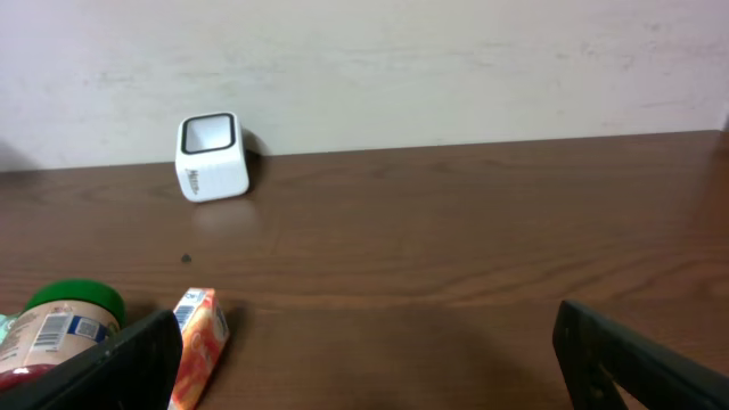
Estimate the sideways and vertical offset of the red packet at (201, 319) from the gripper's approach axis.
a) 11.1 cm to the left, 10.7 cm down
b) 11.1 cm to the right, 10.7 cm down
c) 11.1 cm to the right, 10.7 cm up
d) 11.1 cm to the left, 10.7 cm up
a) 11.1 cm to the left, 10.7 cm down
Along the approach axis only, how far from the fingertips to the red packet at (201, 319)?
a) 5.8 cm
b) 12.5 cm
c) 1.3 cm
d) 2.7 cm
b) 12.5 cm
